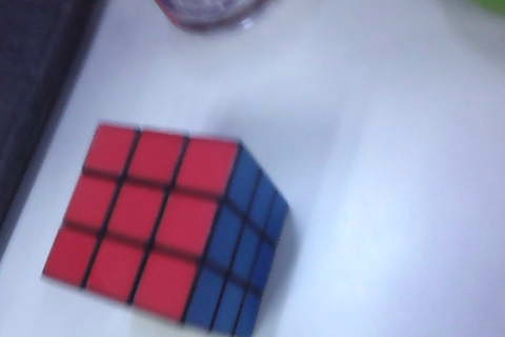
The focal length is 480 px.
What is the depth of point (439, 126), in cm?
17.7
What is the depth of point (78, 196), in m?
0.164
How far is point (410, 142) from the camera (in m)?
0.179
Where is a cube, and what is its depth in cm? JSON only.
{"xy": [174, 219], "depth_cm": 14.4}
